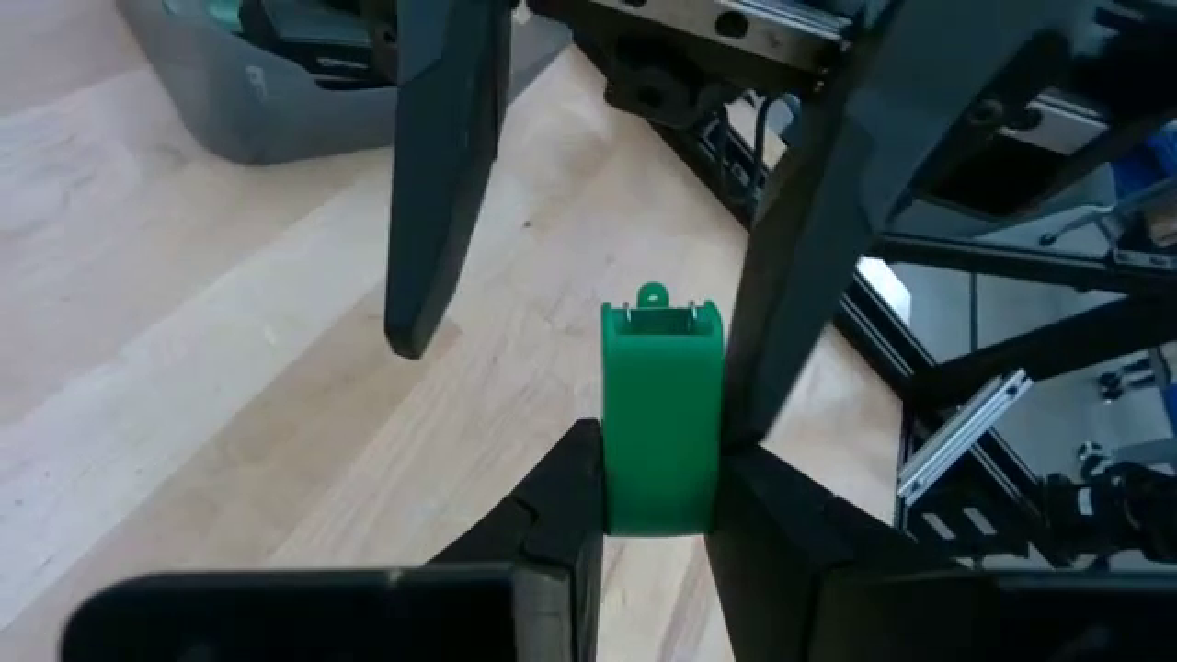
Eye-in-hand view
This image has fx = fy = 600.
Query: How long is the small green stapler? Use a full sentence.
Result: The longest measurement of the small green stapler is around 3.9cm.
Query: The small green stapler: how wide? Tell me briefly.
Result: In reality, the small green stapler is 1.7cm wide.
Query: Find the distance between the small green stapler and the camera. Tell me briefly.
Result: The camera depth at the small green stapler is 8.7cm.
